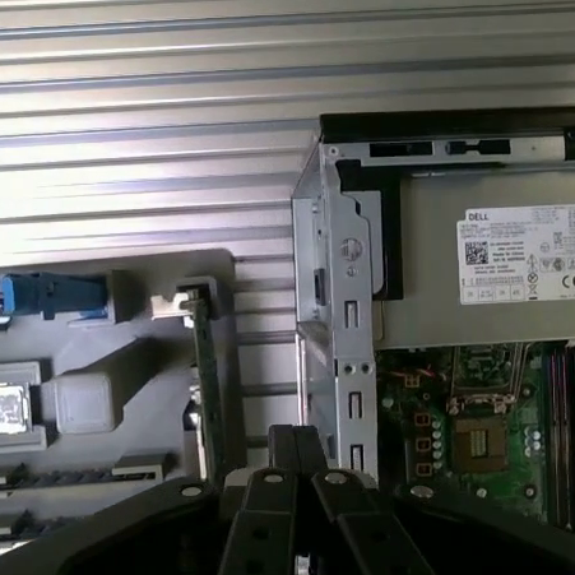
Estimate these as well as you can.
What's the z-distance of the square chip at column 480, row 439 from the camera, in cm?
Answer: 36.8cm.
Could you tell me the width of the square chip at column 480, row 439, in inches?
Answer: 1.6in.
